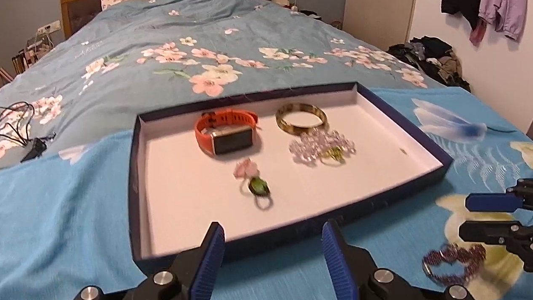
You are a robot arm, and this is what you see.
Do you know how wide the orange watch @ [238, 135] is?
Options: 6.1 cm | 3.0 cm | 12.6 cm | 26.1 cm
6.1 cm
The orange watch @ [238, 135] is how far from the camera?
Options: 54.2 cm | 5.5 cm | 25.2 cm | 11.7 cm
25.2 cm
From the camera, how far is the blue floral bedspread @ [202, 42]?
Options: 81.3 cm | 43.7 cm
81.3 cm
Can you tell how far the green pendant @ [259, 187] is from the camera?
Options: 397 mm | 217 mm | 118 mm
217 mm
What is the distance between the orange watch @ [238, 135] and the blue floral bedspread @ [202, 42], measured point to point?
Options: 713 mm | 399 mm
713 mm
